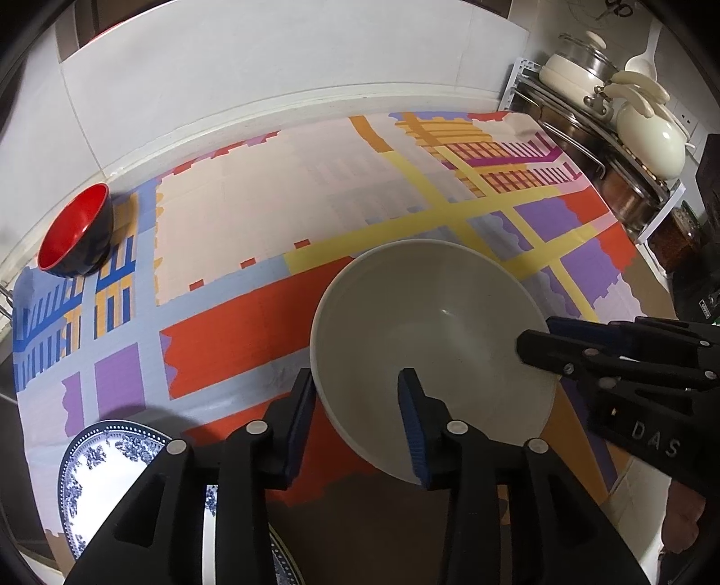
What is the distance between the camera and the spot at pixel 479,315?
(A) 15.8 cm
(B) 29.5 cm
(A)
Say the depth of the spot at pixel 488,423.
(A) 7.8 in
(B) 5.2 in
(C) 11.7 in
(B)
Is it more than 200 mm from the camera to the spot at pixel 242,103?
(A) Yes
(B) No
(A)
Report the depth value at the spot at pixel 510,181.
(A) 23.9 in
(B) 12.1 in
(B)
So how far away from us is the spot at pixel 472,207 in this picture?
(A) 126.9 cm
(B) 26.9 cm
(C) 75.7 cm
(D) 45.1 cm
(B)
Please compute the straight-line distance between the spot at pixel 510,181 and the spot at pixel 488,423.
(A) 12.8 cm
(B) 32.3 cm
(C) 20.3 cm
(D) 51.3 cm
(B)
